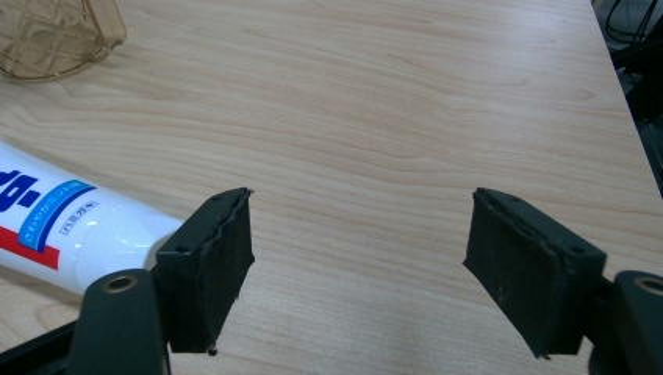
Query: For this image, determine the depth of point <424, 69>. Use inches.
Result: 9.5 inches from the camera.
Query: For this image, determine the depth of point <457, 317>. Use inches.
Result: 5.5 inches from the camera.
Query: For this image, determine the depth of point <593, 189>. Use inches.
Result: 7.1 inches from the camera.
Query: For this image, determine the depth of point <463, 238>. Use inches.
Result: 6.4 inches from the camera.
